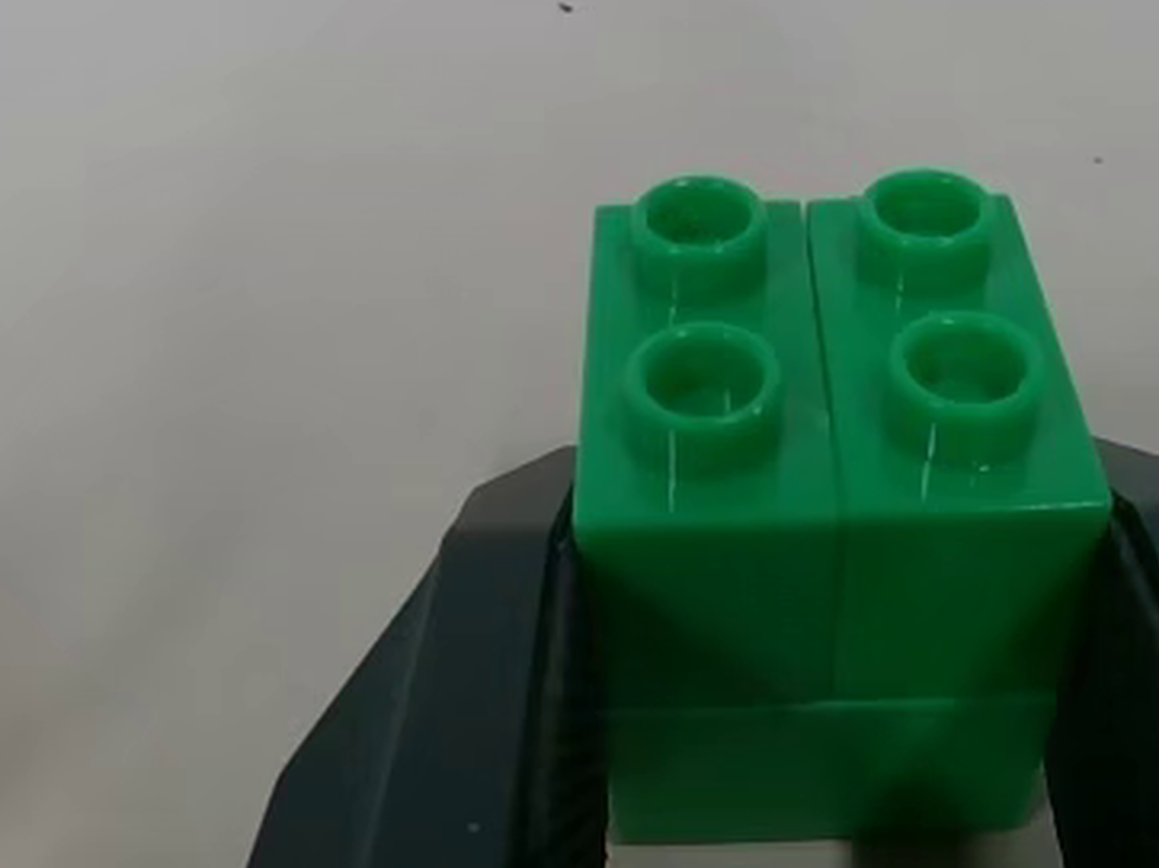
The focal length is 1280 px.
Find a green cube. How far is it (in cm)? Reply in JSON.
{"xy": [818, 475], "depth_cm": 7.6}
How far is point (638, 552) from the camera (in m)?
0.076
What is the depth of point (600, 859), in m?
0.081
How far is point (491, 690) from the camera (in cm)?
6.5
